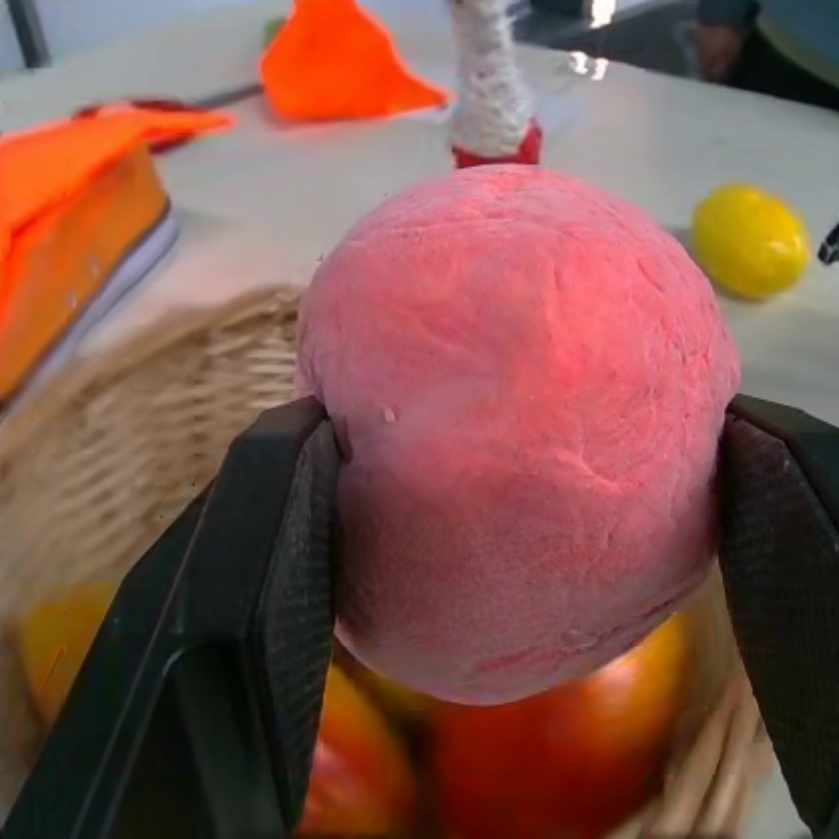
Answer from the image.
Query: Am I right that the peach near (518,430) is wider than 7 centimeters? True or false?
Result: False.
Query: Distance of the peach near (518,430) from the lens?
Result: About 8 centimeters.
